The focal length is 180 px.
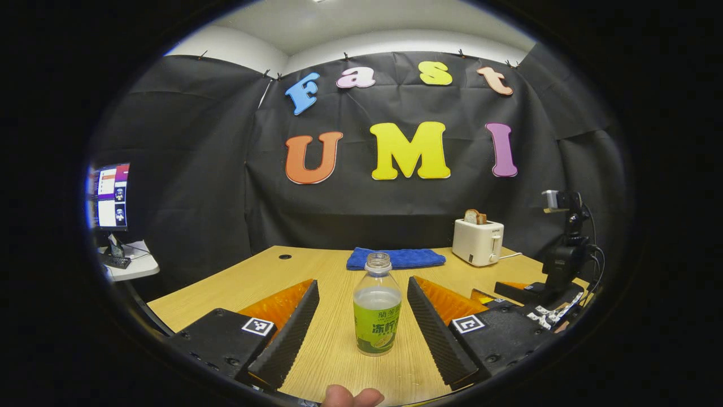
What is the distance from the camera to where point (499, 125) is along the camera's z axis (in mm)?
613

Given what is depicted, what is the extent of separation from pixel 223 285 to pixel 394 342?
45.8cm

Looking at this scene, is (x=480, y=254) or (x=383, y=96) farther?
(x=383, y=96)

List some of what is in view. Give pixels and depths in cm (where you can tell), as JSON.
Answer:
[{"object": "water bottle", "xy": [377, 305]}, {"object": "wooden table", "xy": [238, 282], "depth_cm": 38.3}]

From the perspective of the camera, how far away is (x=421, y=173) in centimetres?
69.2

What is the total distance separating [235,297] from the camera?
31.0 centimetres

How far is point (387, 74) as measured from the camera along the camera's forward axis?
0.741 meters

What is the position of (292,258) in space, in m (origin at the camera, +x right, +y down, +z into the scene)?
(-0.260, 0.219, 0.626)

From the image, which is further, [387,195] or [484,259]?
[387,195]

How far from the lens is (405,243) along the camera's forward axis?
718 mm

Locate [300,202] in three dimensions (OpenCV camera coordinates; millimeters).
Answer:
(-269, -26, 777)

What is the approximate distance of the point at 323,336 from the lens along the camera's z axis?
0.235m

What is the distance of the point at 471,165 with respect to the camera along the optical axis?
0.655 metres

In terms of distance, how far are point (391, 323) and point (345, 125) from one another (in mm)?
864

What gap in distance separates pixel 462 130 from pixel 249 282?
1.046 meters

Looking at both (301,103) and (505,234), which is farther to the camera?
(301,103)

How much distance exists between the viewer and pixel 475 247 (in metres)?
0.480

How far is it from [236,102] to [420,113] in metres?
1.038
